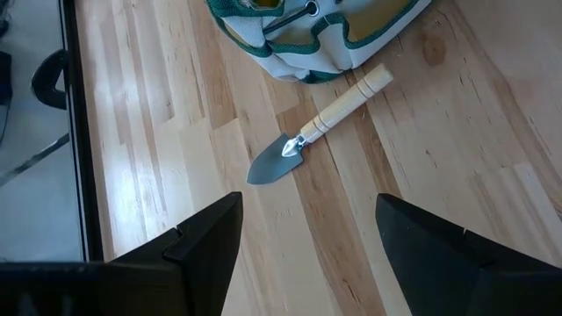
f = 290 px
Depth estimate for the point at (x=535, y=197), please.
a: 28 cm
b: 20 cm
b
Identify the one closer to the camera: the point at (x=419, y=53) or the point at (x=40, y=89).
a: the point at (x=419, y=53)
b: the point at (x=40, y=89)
a
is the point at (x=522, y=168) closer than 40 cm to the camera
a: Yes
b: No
a
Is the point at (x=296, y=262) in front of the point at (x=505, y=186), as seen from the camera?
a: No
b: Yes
a
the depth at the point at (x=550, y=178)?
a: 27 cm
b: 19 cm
b
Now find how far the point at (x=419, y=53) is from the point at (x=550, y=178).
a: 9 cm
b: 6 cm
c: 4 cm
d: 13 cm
d
